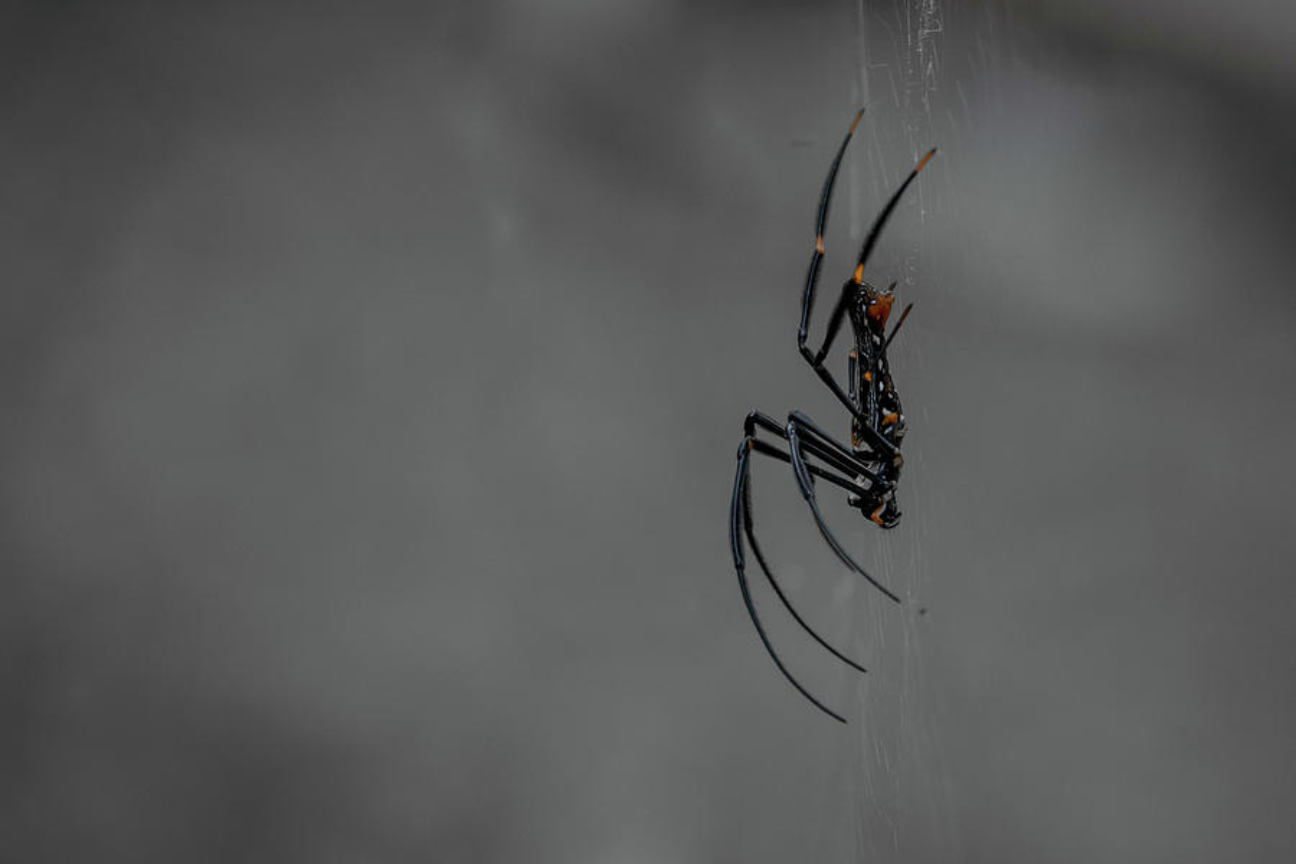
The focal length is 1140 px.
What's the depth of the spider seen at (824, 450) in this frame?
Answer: It's roughly 189 mm from the lens.
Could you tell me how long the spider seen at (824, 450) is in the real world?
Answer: That's around 96 mm.
